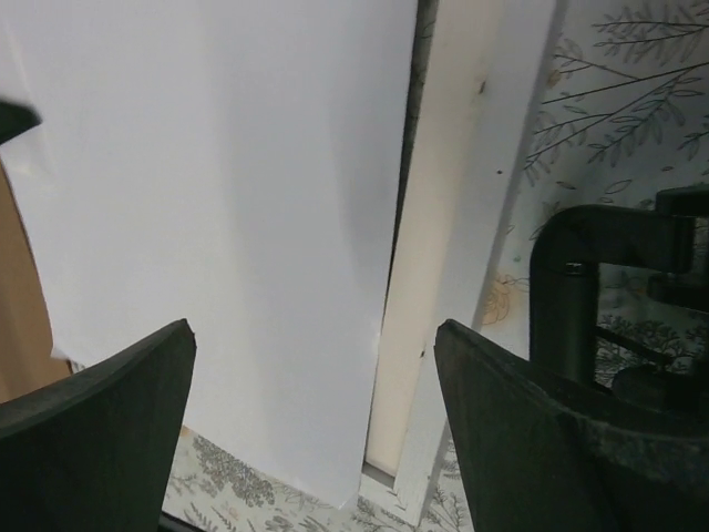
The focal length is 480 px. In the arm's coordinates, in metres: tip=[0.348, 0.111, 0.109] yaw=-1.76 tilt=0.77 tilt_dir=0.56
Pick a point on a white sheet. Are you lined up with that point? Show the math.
White sheet: at (205, 169)
Going straight down, the gripper lands at: (417, 260)
Gap right in the picture ≈ -0.140 m
Gap up in the picture ≈ 0.030 m
Picture right, in the arm's axes = (cos(yaw), sin(yaw)) = (cos(-1.76), sin(-1.76)) = (-0.188, -0.982)
Picture up, in the arm's axes = (-sin(yaw), cos(yaw)) = (0.982, -0.188)
Move = gap right · picture right + gap up · picture up = -0.140 · (-0.188, -0.982) + 0.030 · (0.982, -0.188) = (0.056, 0.132) m
Target = tip + move = (0.348, 0.111) + (0.056, 0.132) = (0.404, 0.243) m
Length of the move = √(0.056² + 0.132²) = 0.143 m
Lined up (within 0.02 m)? 0.143 ≥ 0.02, so no
